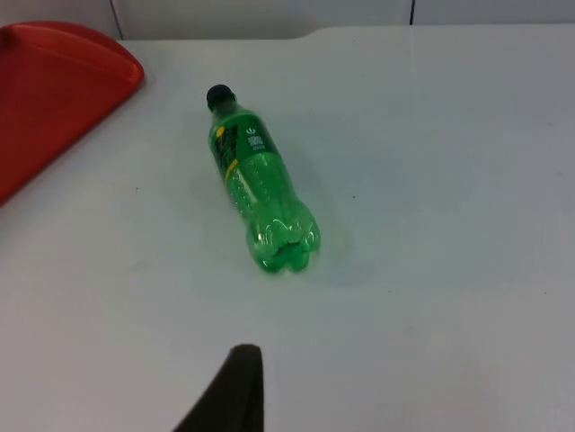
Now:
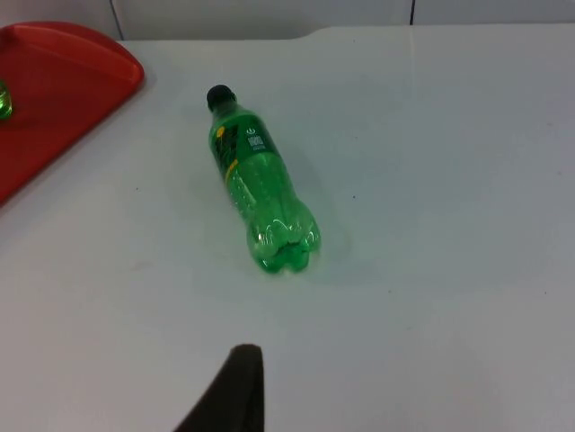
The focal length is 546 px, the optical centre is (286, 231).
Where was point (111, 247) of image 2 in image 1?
[111, 247]
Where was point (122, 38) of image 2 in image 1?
[122, 37]
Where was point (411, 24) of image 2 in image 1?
[411, 24]
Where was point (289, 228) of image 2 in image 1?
[289, 228]
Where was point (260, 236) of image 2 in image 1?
[260, 236]
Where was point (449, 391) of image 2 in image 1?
[450, 392]
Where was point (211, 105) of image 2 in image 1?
[211, 105]
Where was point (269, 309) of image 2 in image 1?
[268, 309]
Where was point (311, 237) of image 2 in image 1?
[311, 237]
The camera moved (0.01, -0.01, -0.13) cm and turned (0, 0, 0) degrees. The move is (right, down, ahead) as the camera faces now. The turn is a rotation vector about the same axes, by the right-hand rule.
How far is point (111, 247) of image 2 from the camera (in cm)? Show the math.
In image 1: (111, 247)
Lens distortion: small
Corrected for the turn = (111, 247) rotated by (0, 0, 0) degrees = (111, 247)
Disparity in x = 111 − 111 = 0 px, too small to triangulate
Estimated depth ≈ 50.4 cm
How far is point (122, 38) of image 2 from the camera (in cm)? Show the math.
In image 1: (122, 37)
Lens distortion: small
Corrected for the turn = (122, 37) rotated by (0, 0, 0) degrees = (122, 37)
Disparity in y = 37 − 38 = -1 px, too small to triangulate
Estimated depth ≈ 76.7 cm
